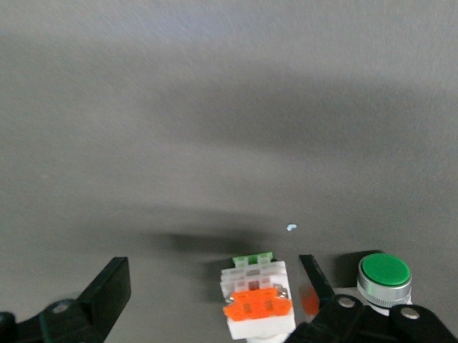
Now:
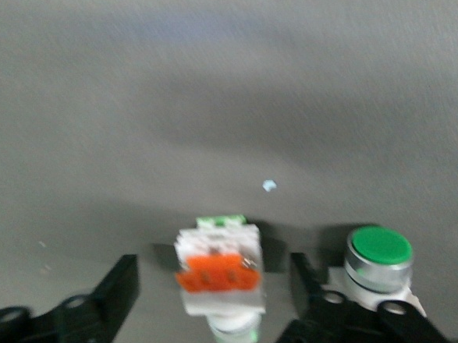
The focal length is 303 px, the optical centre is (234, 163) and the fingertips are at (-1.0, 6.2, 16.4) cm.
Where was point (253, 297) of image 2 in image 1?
[287, 321]
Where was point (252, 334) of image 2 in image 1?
out of view
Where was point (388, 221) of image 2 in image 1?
[390, 248]
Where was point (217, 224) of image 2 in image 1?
[251, 262]
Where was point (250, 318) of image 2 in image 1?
[283, 337]
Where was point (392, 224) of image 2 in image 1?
[393, 250]
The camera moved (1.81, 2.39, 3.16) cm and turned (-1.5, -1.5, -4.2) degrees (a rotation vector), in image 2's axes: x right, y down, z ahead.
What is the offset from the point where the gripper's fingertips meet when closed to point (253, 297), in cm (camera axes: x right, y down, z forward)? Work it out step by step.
Match in image 1: (287, 321)
Lens distortion: small
With the camera's turn undone = (287, 321) rotated by (1.5, 1.5, 4.2) degrees = (283, 315)
Shift in x = 283 − 253 = 30 px
Pixels from centre = 283 − 234 = 49 px
Depth = (focal length × move right − pixels from centre × move ahead) / shift = (303 × 1.81 − 49 × 3.16) / 30 = (548.43 − 154.84) / 30 = 393.59 / 30 = 13.1 cm
Right of the camera = (x − centre x) × depth / focal length = (253 − 234) × 13.1 / 303 = 0.8 cm
Down from the camera = (y − centre y) × depth / focal length = (297 − 163) × 13.1 / 303 = 5.8 cm
Offset = (right, down, depth) − fingertips = (0.8, 5.8, 13.1) − (-1.0, 6.2, 16.4) = (1.8, -0.4, -3.3) cm
Between the fingers? maybe
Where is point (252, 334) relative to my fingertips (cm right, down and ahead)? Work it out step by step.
Match in image 1: out of view, so can't triangulate
Depth by eye ≈ 15.4 cm
Right of the camera = (x − centre x) × depth / focal length = (252 − 234) × 15.4 / 303 = 0.9 cm
Down from the camera = (y − centre y) × depth / focal length = (334 − 163) × 15.4 / 303 = 8.7 cm
Offset = (right, down, depth) − fingertips = (0.9, 8.7, 15.4) − (-1.0, 6.2, 16.4) = (1.9, 2.5, -1.0) cm
Between the fingers? no
